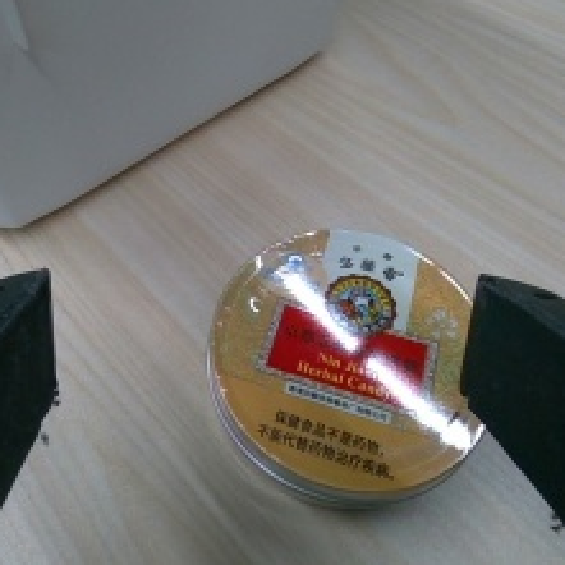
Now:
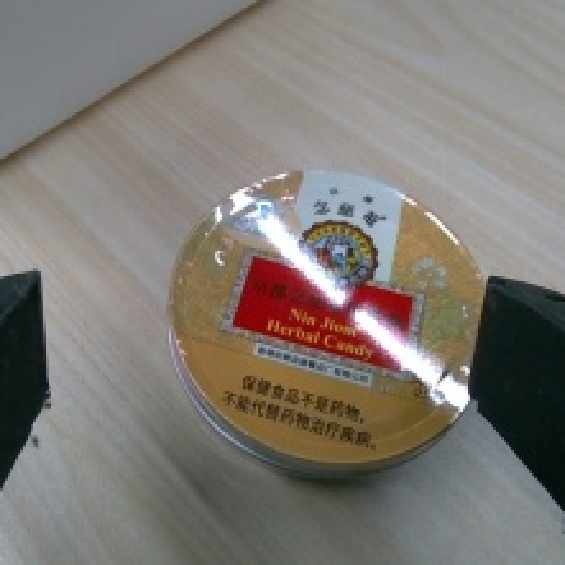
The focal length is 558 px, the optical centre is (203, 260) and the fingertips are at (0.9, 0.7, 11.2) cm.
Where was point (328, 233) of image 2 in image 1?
[352, 286]
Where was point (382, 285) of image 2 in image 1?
[399, 333]
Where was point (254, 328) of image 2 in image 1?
[286, 368]
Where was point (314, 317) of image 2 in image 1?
[339, 360]
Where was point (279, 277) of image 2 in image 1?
[308, 324]
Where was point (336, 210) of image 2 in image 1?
[358, 265]
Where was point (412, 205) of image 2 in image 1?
[427, 263]
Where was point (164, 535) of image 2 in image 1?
[199, 555]
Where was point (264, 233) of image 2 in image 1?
[295, 285]
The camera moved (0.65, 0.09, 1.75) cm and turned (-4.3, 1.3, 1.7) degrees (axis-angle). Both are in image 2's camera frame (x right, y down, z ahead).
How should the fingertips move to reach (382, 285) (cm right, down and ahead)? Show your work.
Same point in image 1: (399, 333)
Lens distortion: small
Corrected for the turn = (399, 333) rotated by (4.3, -1.3, -1.7) degrees = (385, 285)
Disparity in x = 385 − 382 = 3 px, too small to triangulate
Estimated depth ≈ 12.4 cm
Right of the camera = (x − centre x) × depth ÷ focal length = (382 − 203) × 12.4 ÷ 558 = 4.0 cm
Down from the camera = (y − centre y) × depth ÷ focal length = (285 − 260) × 12.4 ÷ 558 = 0.6 cm
From the fingertips = (right, down, depth) − fingertips = (4.0, 0.6, 12.4) − (0.9, 0.7, 11.2) = (3.1, -0.1, 1.2) cm
Would closing now pinch that exact spot? maybe
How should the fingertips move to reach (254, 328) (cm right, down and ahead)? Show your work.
Same point in image 1: (286, 368)
Lens distortion: small
Corrected for the turn = (286, 368) rotated by (4.3, -1.3, -1.7) degrees = (275, 323)
Disparity in x = 275 − 254 = 21 px
Pixels from centre = 275 − 203 = 72 px
Depth = (focal length × move right − pixels from centre × move ahead) ÷ disparity = (558 × 0.65 − 72 × 1.75) ÷ 21 = (362.7 − 126) ÷ 21 = 236.7 ÷ 21 = 11.3 cm
Right of the camera = (x − centre x) × depth ÷ focal length = (254 − 203) × 11.3 ÷ 558 = 1.0 cm
Down from the camera = (y − centre y) × depth ÷ focal length = (328 − 260) × 11.3 ÷ 558 = 1.4 cm
From the fingertips = (right, down, depth) − fingertips = (1.0, 1.4, 11.3) − (0.9, 0.7, 11.2) = (0.1, 0.7, 0.1) cm
Would closing now pinch that exact spot? yes
